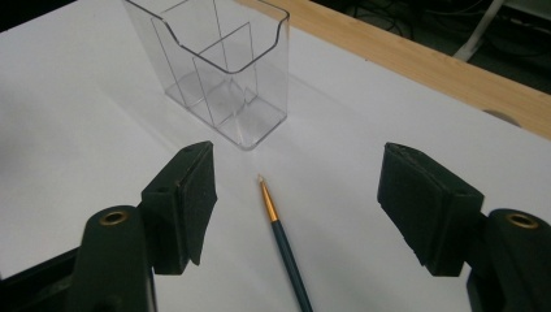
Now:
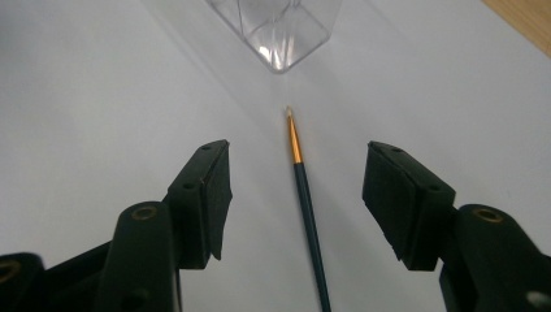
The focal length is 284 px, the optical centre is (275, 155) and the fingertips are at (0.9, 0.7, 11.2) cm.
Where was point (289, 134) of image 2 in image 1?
[262, 197]
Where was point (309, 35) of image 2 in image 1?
[269, 118]
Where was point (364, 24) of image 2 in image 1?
[313, 103]
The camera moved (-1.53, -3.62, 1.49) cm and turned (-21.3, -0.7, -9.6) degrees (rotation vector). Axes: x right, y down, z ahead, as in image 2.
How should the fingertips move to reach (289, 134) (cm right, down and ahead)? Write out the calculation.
In image 1: (262, 197)
Lens distortion: small
Corrected for the turn = (262, 197) rotated by (21.3, 0.7, 9.6) degrees = (267, 88)
Disparity in y = 88 - 134 = -46 px
Pixels from centre = 88 - 155 = -67 px
Depth = (focal length · move down - pixels from centre · move ahead) / disparity = (284 · (-3.62) - (-67) · 1.49) / (-46) = (-1028.08 - (-99.83)) / (-46) = -928.25 / (-46) = 20.2 cm
Right of the camera = (x - centre x) · depth / focal length = (289 - 275) · 20.2 / 284 = 1.0 cm
Down from the camera = (y - centre y) · depth / focal length = (134 - 155) · 20.2 / 284 = -1.5 cm
Offset = (right, down, depth) - fingertips = (1.0, -1.5, 20.2) - (0.9, 0.7, 11.2) = (0.1, -2.2, 9.0) cm
Between the fingers? no
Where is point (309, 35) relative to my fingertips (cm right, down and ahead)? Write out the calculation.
In image 1: (269, 118)
Lens distortion: small
Corrected for the turn = (269, 118) rotated by (21.3, 0.7, 9.6) degrees = (289, 0)
Disparity in y = 0 - 35 = -35 px
Pixels from centre = 0 - 155 = -155 px
Depth = (focal length · move down - pixels from centre · move ahead) / disparity = (284 · (-3.62) - (-155) · 1.49) / (-35) = (-1028.08 - (-230.95)) / (-35) = -797.13 / (-35) = 22.8 cm
Right of the camera = (x - centre x) · depth / focal length = (309 - 275) · 22.8 / 284 = 2.7 cm
Down from the camera = (y - centre y) · depth / focal length = (35 - 155) · 22.8 / 284 = -9.6 cm
Offset = (right, down, depth) - fingertips = (2.7, -9.6, 22.8) - (0.9, 0.7, 11.2) = (1.8, -10.3, 11.6) cm
Between the fingers? no
